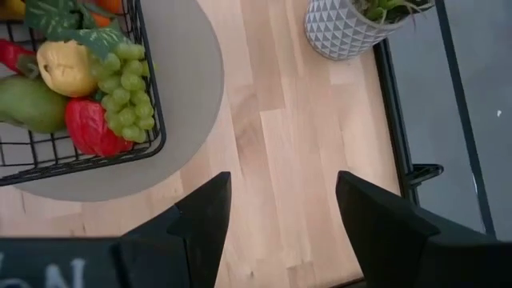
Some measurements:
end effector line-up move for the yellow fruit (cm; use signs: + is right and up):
[-19.6, +3.4]
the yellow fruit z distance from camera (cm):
25.6
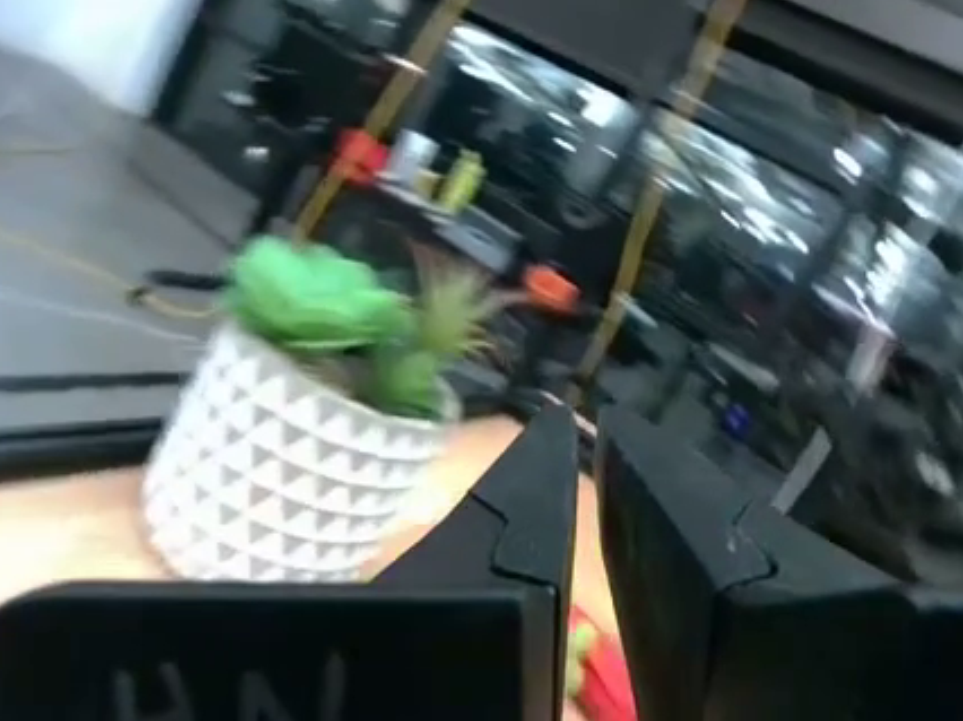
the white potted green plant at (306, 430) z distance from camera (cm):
35.1
